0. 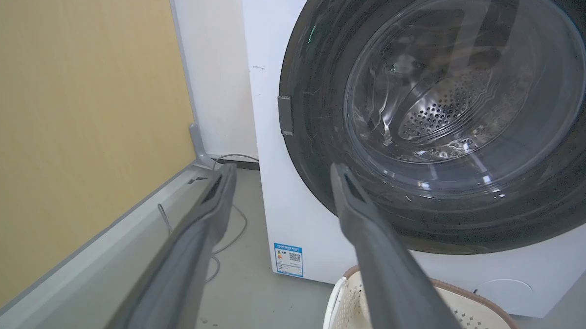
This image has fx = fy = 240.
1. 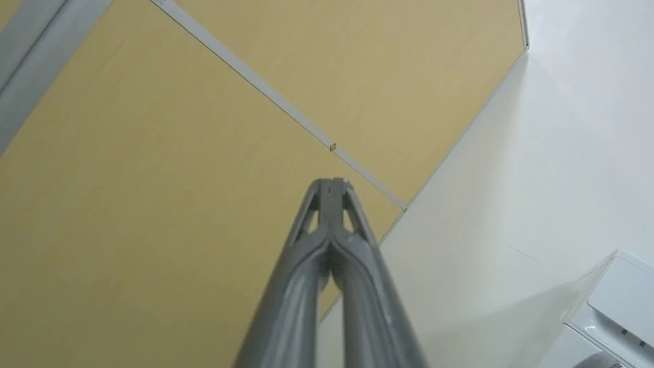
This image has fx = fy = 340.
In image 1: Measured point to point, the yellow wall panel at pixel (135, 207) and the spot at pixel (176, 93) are 20 cm apart.
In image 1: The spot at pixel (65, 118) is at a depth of 44 cm.
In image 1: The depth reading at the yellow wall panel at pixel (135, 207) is 56 cm.
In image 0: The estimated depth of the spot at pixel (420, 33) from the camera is 32 cm.
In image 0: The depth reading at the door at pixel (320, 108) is 36 cm.
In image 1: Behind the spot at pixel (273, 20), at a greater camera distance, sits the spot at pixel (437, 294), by 48 cm.
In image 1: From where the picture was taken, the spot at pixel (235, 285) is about 80 cm away.
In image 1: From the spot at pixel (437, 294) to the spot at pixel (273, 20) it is 87 cm.
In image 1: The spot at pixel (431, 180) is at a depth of 115 cm.
